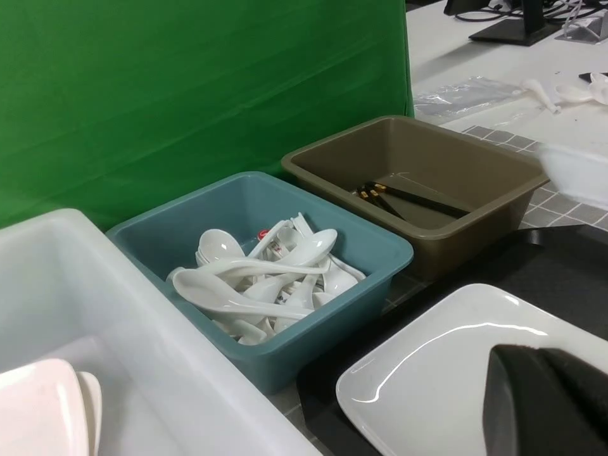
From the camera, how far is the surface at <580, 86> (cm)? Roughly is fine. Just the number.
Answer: 118
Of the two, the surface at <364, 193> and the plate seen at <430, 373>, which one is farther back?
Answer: surface at <364, 193>
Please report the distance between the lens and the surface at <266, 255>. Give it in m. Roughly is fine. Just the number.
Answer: 0.67
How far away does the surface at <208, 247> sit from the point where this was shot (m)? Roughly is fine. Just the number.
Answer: 0.68
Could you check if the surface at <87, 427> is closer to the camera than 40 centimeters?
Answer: No.
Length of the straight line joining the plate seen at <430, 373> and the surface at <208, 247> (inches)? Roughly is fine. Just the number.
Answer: 11
